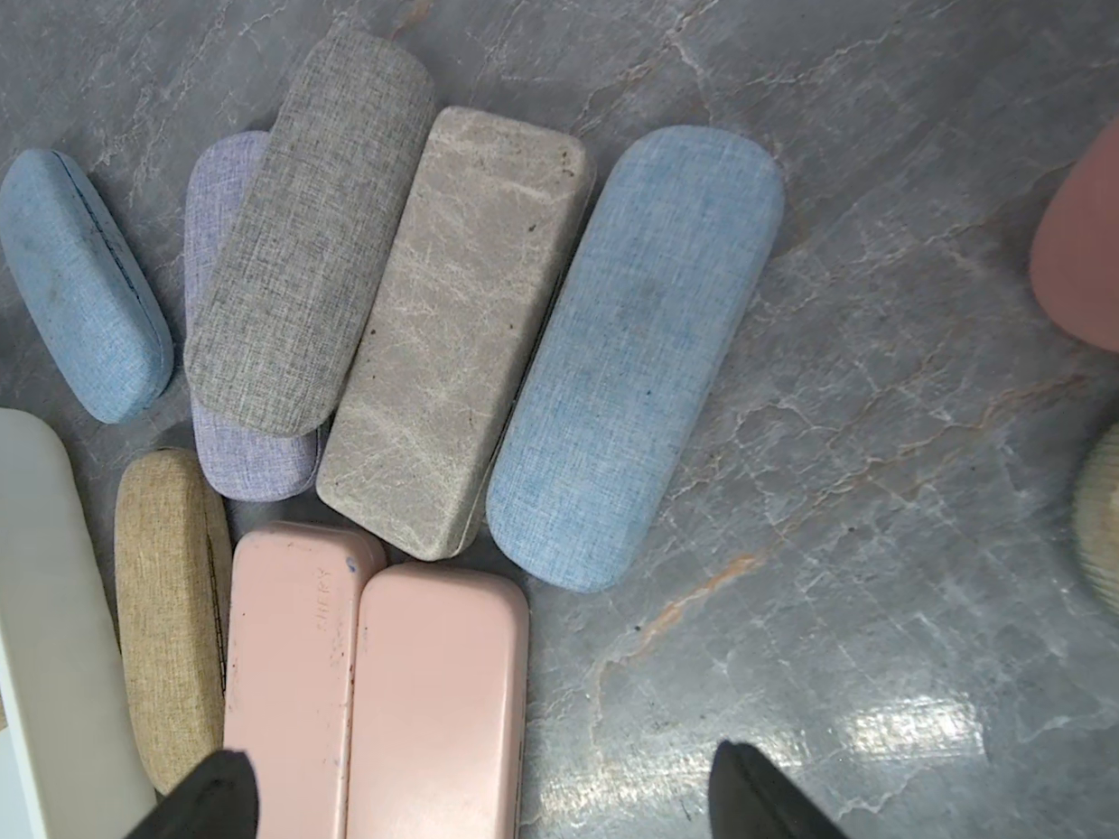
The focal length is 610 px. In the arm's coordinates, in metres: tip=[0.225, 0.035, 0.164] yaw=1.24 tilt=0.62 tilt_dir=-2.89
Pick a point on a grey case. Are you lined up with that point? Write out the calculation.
Grey case: pixel (308, 239)
Spot straight below the gripper: (635, 587)
Offset right in the image ≈ -0.114 m
Offset up in the image ≈ 0.126 m
Image right, in the arm's axes = (cos(yaw), sin(yaw)) = (cos(1.24), sin(1.24)) = (0.325, 0.946)
Image up, in the arm's axes = (-sin(yaw), cos(yaw)) = (-0.946, 0.325)
Move = offset right · image right + offset up · image up = -0.114 · (0.325, 0.946) + 0.126 · (-0.946, 0.325) = (-0.156, -0.067) m
Target = tip + move = (0.225, 0.035) + (-0.156, -0.067) = (0.069, -0.032) m
Length of the move = √((-0.156)² + (-0.067)²) = 0.170 m
Lined up (within 0.02 m)? 0.170 ≥ 0.02, so no
